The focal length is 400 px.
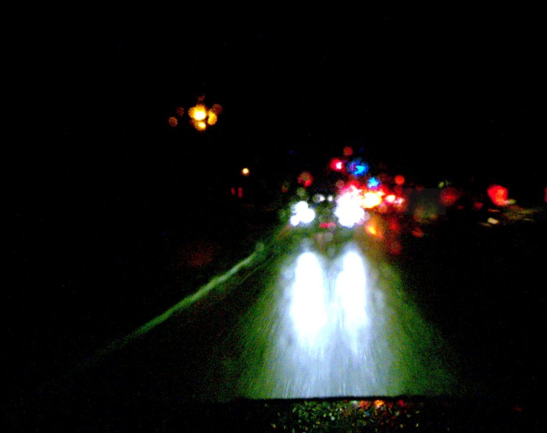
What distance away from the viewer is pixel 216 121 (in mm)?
21819

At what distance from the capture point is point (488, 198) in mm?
12532

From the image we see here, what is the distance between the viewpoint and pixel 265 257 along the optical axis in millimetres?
10796

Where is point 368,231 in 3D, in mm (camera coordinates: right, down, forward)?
(3936, 620, 16534)

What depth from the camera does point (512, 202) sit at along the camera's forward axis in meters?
11.2

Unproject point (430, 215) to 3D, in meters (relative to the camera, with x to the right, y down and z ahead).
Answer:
(9.80, -0.02, 24.31)

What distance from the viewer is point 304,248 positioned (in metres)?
12.1

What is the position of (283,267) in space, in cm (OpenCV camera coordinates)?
(23, 116, 935)

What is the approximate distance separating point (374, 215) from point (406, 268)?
59.1 ft

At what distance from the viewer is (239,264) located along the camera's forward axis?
919cm

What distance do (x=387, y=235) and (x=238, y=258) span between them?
6.99m

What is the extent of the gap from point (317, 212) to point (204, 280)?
6508mm

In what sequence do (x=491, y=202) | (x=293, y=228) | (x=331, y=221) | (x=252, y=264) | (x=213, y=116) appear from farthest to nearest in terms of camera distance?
(x=213, y=116) → (x=293, y=228) → (x=331, y=221) → (x=491, y=202) → (x=252, y=264)

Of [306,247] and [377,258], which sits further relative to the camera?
[306,247]

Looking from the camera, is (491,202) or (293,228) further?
(293,228)

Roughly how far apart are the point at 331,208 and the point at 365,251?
3.94 m

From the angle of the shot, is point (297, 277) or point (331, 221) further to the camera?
point (331, 221)

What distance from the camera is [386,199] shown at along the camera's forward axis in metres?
26.0

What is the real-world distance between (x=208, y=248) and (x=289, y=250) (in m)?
2.36

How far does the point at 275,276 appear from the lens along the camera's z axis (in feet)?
27.4

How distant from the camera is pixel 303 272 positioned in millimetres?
8588

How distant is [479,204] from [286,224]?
9.14m

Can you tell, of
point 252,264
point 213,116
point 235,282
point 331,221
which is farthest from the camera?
point 213,116
